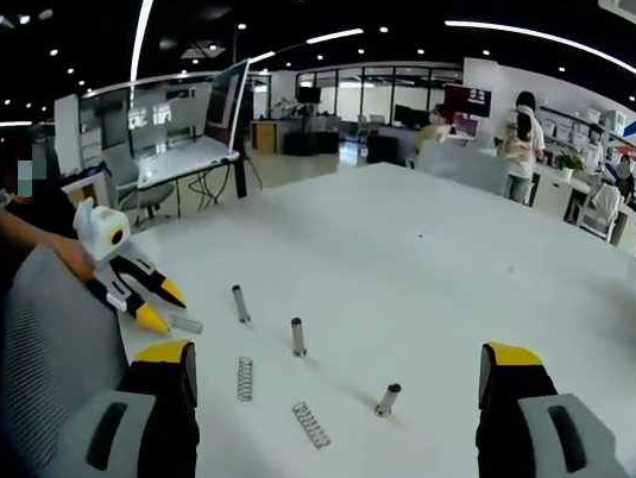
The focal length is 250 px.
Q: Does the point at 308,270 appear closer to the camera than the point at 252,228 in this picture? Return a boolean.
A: True
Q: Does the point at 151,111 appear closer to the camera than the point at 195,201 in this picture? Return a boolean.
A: False
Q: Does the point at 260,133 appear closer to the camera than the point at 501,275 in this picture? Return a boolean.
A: False
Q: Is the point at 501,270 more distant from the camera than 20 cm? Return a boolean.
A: True
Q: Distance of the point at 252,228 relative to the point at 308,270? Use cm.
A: 20.5 cm.
